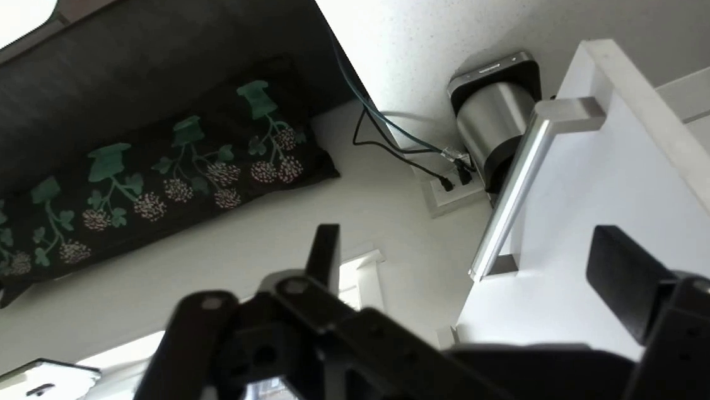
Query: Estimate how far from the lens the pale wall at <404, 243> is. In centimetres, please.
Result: 107.6
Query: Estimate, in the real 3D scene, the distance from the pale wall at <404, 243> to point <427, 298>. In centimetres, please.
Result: 15.0
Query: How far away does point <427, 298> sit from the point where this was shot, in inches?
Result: 38.6
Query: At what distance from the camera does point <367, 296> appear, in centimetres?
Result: 103.0
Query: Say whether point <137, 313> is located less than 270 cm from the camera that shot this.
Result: yep
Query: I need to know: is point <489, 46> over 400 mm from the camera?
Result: yep
